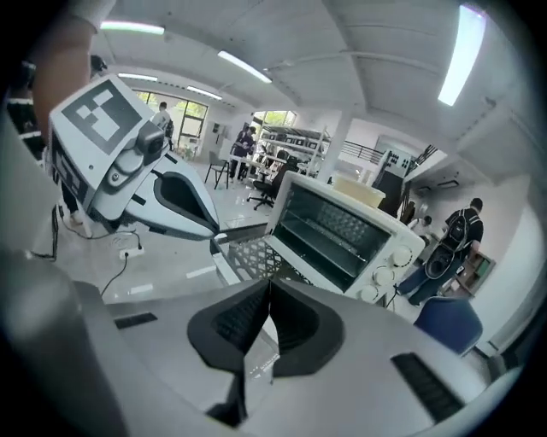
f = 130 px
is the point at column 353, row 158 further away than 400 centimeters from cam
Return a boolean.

true

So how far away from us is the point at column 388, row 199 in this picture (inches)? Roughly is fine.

I'd say 183 inches.

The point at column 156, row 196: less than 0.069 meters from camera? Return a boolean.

false

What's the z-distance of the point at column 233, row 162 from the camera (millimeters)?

It's 3352 millimeters away.

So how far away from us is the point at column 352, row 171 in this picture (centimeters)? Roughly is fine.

Looks like 710 centimeters.

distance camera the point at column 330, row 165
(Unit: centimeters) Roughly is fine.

Approximately 272 centimeters.

